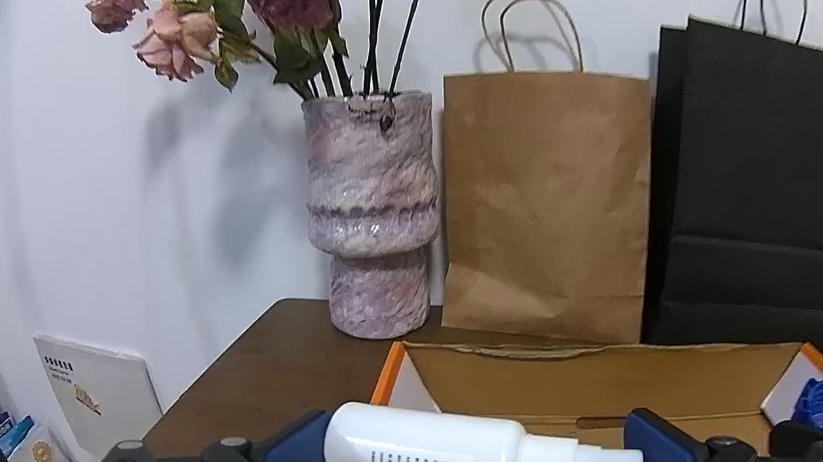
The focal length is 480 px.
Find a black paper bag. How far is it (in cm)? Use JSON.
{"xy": [772, 137], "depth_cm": 35.9}
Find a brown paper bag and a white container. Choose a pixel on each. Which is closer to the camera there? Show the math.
Brown paper bag: at (546, 154), depth ≈ 44.1 cm
White container: at (457, 459), depth ≈ 12.7 cm
Depths: 12.7 < 44.1
Closer to the camera: white container
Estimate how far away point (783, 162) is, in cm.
36.5
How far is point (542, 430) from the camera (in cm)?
35.2
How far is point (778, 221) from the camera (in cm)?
38.6
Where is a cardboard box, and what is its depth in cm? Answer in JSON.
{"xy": [712, 390], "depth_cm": 34.9}
